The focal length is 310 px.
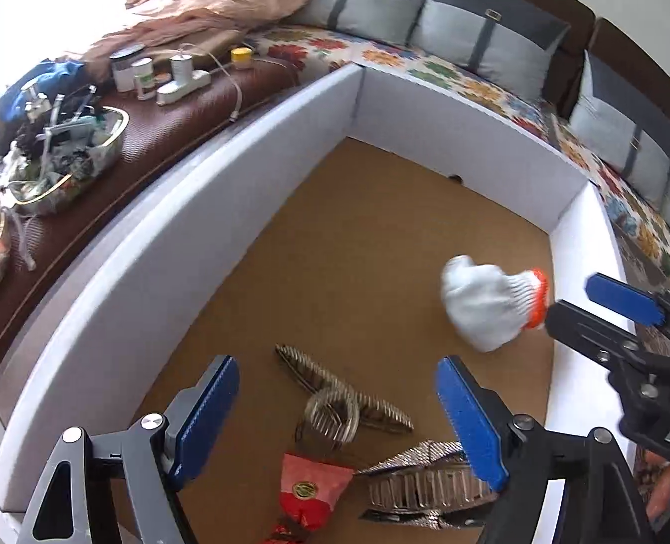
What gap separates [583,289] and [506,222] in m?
0.129

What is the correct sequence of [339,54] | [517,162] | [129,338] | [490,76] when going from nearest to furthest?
[129,338]
[517,162]
[339,54]
[490,76]

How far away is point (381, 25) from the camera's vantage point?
2.879 feet

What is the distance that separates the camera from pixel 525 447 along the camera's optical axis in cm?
6.0

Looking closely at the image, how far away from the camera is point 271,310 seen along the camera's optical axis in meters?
0.223

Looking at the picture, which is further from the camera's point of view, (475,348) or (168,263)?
(475,348)

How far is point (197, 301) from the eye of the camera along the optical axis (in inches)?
7.87

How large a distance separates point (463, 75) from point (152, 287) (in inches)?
44.50

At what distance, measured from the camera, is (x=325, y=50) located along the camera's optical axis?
77.1cm

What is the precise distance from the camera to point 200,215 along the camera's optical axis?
0.537 ft

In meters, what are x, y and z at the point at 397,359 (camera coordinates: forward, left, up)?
(0.217, -0.046, -0.065)

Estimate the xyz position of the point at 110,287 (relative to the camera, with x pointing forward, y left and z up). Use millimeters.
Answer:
(113, 103, -6)

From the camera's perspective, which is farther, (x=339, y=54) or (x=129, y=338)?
(x=339, y=54)

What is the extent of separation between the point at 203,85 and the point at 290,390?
0.665 meters

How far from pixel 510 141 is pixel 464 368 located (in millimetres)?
287

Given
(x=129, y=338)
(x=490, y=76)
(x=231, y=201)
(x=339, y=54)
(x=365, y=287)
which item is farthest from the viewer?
(x=490, y=76)

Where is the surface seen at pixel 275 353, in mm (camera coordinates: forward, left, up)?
(206, 41, -57)

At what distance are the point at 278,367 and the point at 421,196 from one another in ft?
0.760

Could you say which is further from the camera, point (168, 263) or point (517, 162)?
point (517, 162)

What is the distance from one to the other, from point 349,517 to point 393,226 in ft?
0.806

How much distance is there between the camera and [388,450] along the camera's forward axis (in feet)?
0.586

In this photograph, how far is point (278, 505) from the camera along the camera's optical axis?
5.90 inches

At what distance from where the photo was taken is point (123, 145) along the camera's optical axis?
1.254 ft
